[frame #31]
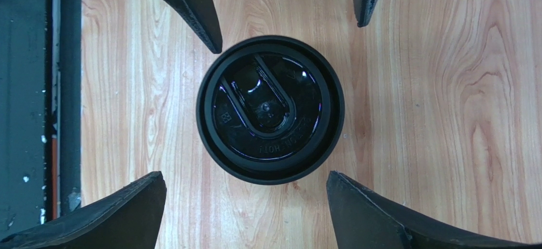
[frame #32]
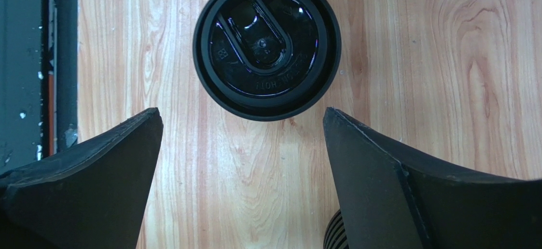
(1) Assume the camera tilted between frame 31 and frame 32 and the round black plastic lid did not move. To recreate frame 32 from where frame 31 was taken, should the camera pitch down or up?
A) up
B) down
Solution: B) down
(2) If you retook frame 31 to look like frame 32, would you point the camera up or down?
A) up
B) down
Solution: B) down
